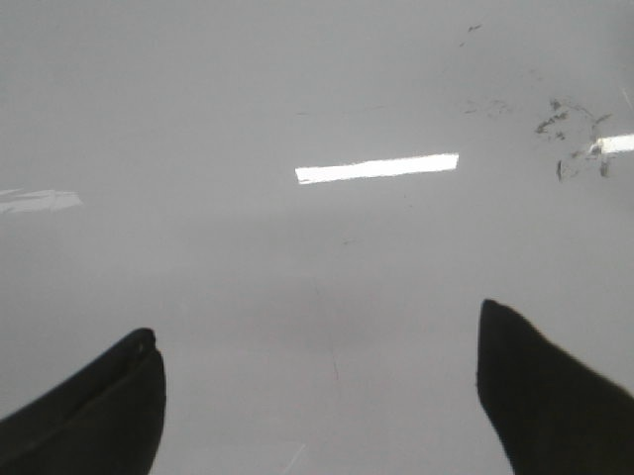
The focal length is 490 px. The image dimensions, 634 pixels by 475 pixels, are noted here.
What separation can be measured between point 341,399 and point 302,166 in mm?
179

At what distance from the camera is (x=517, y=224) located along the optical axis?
35.9 centimetres

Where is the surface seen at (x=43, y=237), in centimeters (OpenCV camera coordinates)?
(-21.0, 0.8, 38.2)

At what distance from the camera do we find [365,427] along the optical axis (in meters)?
0.375

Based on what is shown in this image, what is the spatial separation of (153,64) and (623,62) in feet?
1.124

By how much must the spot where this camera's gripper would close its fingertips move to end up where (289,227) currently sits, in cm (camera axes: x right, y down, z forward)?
(-2.1, -3.1, 25.1)

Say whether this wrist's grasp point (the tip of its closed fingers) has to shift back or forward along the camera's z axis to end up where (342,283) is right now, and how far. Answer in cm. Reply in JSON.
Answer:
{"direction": "forward", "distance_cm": 25.1}

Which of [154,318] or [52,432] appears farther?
[154,318]

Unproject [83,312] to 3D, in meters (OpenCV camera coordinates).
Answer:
(-0.179, 0.067, 0.383)

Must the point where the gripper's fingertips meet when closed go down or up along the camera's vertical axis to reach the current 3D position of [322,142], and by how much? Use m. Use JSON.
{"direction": "up", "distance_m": 0.094}

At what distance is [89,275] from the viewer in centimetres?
38.1

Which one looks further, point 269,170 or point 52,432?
point 269,170

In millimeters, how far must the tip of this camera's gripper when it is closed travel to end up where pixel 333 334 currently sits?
259

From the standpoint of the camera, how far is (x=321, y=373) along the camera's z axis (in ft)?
1.223

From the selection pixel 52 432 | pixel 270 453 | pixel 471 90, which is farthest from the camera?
pixel 270 453

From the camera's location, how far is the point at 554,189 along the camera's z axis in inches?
14.02

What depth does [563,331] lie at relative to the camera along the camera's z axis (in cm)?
36.2

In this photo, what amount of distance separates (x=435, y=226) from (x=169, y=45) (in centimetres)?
24.1

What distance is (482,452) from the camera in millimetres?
372

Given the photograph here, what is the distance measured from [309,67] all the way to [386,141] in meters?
0.079

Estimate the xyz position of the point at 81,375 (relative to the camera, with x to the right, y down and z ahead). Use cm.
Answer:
(-4.3, 2.8, 9.1)

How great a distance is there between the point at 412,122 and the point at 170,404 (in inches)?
11.18

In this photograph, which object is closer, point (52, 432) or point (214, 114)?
point (52, 432)

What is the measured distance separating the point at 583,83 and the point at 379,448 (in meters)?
0.308

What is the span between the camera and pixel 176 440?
38.4cm

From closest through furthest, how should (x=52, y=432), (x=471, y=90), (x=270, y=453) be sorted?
(x=52, y=432), (x=471, y=90), (x=270, y=453)

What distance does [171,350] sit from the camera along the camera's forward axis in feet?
1.244
